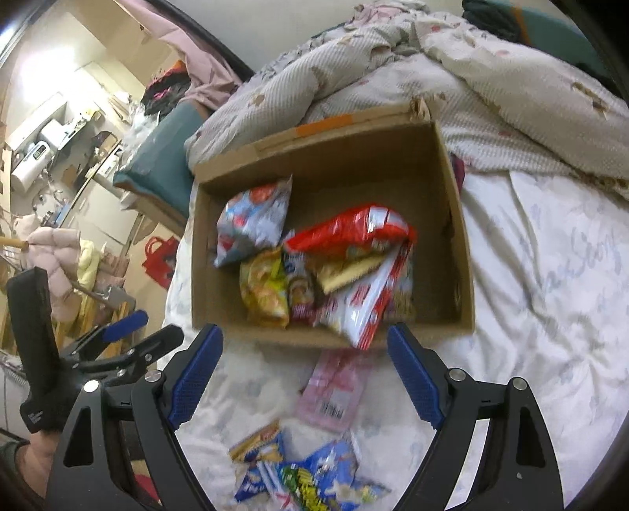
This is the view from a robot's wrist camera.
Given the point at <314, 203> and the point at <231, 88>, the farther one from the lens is the point at <231, 88>.
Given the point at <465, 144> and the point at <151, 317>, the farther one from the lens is the point at <151, 317>.
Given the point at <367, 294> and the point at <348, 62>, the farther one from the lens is the point at <348, 62>.
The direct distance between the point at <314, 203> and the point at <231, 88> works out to 98.1 cm.
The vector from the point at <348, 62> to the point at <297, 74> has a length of 11.6 cm.
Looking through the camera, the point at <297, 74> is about 36.5 cm away.
